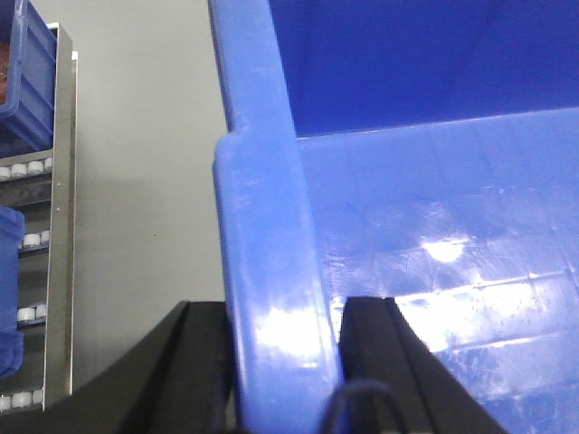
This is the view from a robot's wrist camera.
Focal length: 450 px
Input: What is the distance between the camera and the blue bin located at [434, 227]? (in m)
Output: 0.289 m or so.
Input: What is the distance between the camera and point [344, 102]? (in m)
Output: 0.279 m or so.
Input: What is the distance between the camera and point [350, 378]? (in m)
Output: 0.091 m or so.
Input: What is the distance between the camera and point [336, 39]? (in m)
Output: 0.234 m or so.
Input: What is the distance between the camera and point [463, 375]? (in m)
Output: 0.264 m or so.
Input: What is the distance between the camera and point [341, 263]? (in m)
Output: 0.284 m or so.
